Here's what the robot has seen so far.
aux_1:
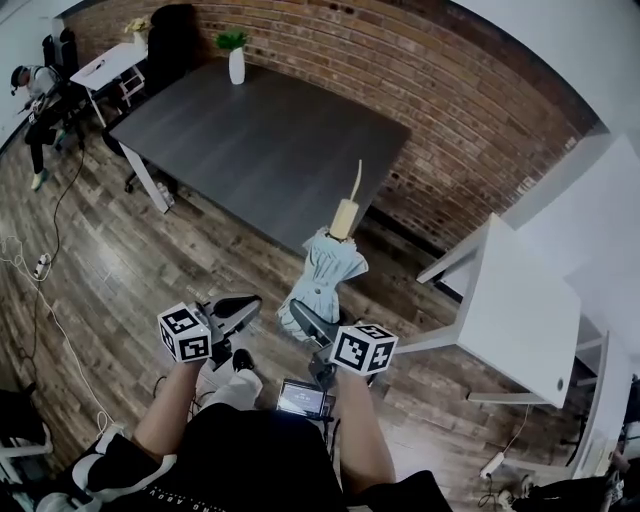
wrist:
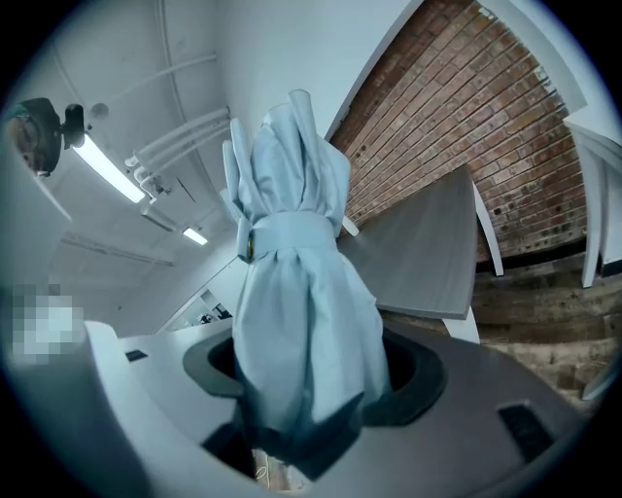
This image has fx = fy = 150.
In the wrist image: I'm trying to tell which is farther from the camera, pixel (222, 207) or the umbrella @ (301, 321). Pixel (222, 207)
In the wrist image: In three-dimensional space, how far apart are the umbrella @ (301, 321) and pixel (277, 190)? 8.8 cm
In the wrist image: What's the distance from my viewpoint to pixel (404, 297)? 30.8 cm
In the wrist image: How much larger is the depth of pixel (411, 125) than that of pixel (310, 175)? 46.3 cm
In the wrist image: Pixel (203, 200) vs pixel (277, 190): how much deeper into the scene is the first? 257.1 cm
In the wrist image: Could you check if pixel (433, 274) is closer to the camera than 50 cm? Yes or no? Yes
